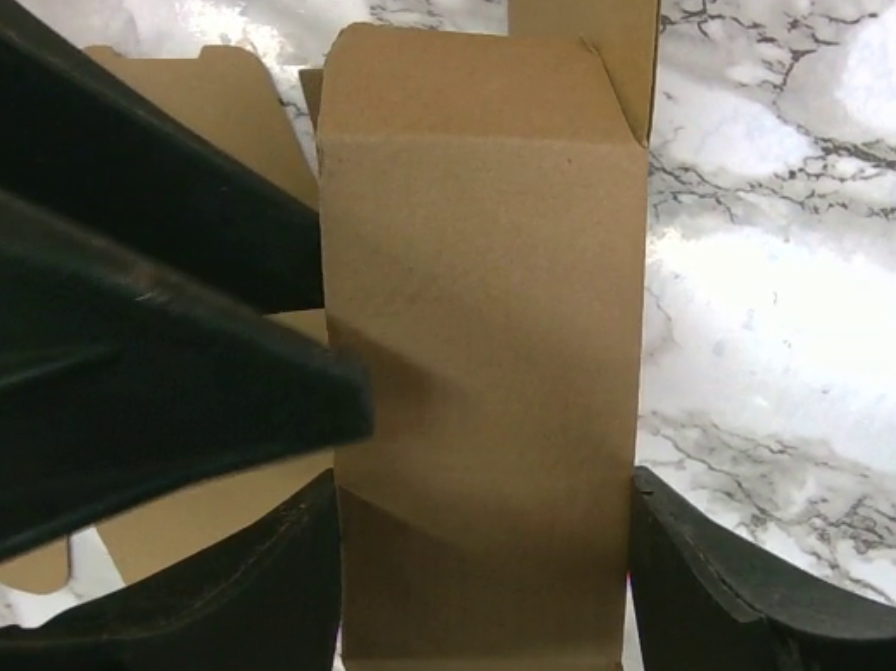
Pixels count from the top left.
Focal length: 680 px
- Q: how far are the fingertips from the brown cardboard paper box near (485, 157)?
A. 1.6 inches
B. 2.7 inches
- B
